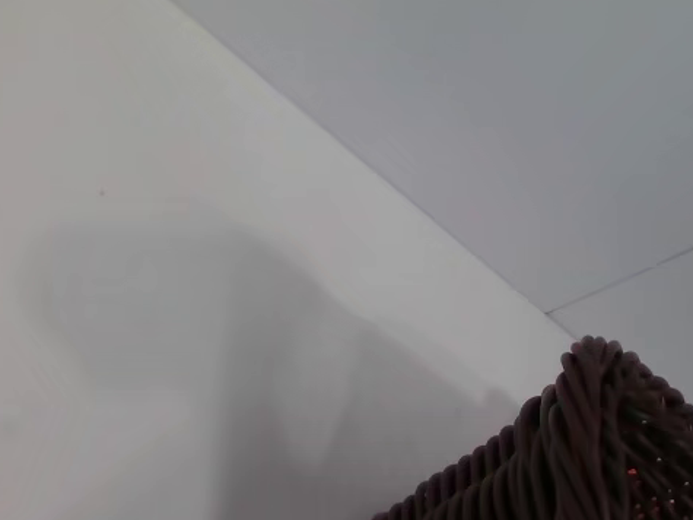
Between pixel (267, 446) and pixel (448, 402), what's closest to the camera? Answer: The closer one is pixel (267, 446).
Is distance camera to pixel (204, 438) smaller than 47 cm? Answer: Yes.
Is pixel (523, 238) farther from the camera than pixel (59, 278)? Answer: Yes.
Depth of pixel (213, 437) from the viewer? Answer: The camera is 28.6 cm from pixel (213, 437).
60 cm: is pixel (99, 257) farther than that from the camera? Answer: No.
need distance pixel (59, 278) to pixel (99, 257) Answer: About 1.9 cm.
